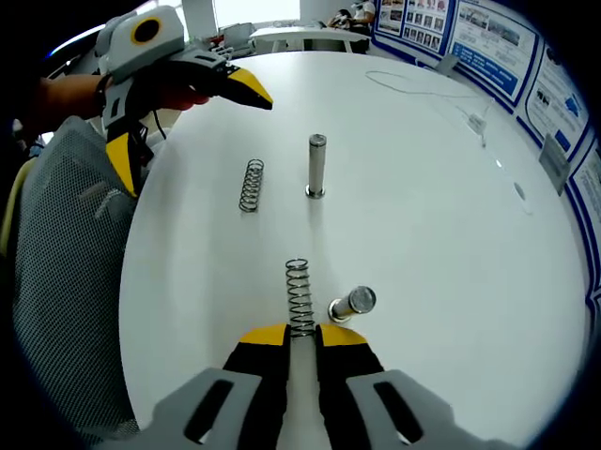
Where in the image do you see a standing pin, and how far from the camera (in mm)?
(352, 303), 75 mm

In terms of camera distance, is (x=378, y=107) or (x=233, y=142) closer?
(x=233, y=142)

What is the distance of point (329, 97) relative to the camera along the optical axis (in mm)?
267

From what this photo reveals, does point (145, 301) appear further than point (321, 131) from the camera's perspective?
No

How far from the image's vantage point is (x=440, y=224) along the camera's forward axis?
0.158m

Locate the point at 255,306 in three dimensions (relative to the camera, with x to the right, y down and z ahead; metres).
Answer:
(-0.034, 0.052, 0.129)

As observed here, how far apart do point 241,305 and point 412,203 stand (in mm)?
172

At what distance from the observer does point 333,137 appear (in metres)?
0.211

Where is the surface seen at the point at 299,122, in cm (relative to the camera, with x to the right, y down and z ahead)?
(-0.6, -14.1, 22.7)

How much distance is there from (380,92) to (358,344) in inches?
16.00

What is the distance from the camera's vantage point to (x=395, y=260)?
5.64 inches

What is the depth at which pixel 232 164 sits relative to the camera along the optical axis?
19.2cm

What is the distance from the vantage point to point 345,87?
11.51 inches

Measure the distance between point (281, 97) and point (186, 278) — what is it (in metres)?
0.292

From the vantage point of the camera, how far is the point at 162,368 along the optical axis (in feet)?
0.325

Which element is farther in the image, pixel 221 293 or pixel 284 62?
pixel 284 62

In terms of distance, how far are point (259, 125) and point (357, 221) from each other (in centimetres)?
17.8

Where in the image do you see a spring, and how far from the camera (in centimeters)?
(299,291), 13.4 centimeters

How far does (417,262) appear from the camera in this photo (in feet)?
0.464
